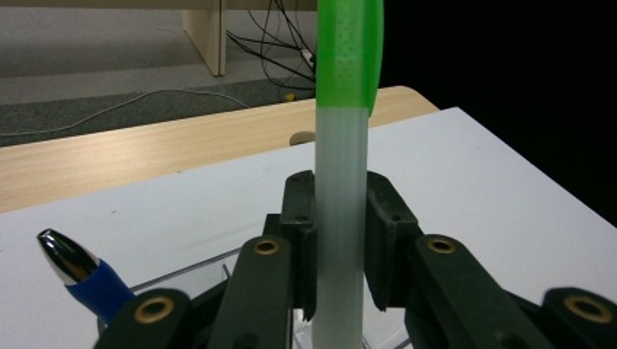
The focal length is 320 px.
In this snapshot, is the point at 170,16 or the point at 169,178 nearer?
the point at 169,178

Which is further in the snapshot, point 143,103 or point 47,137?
point 143,103

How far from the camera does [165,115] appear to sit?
138.7 cm

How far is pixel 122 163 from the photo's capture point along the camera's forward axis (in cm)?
29.9

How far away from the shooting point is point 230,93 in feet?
5.23

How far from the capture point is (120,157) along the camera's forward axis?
0.995ft

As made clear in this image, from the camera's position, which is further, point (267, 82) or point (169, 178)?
point (267, 82)

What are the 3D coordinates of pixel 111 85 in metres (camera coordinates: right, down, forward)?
(-0.907, -0.414, 1.443)

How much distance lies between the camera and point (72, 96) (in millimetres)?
1338

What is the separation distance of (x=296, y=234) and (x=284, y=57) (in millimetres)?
2062

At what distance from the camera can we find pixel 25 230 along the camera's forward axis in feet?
0.71

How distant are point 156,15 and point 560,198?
7.590 ft

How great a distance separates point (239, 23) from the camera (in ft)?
6.45

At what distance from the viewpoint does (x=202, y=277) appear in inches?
8.64

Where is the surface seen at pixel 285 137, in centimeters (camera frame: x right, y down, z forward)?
(-2.7, -4.4, 37.5)

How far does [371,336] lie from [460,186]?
0.20 metres

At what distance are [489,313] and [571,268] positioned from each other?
331mm
